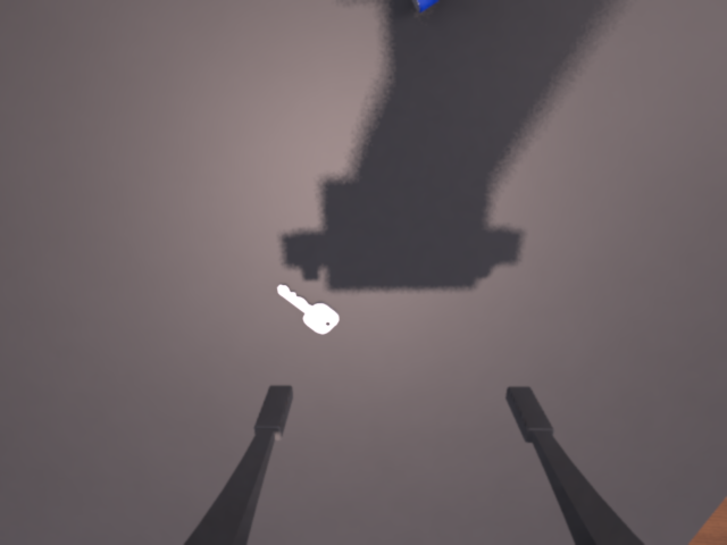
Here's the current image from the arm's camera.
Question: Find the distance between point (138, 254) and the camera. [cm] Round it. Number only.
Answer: 25

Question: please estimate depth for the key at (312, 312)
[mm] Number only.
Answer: 265

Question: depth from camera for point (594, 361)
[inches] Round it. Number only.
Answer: 11

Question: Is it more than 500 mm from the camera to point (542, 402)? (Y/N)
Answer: N

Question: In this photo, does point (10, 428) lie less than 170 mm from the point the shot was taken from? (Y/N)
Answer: N

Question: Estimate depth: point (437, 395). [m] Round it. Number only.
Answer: 0.30

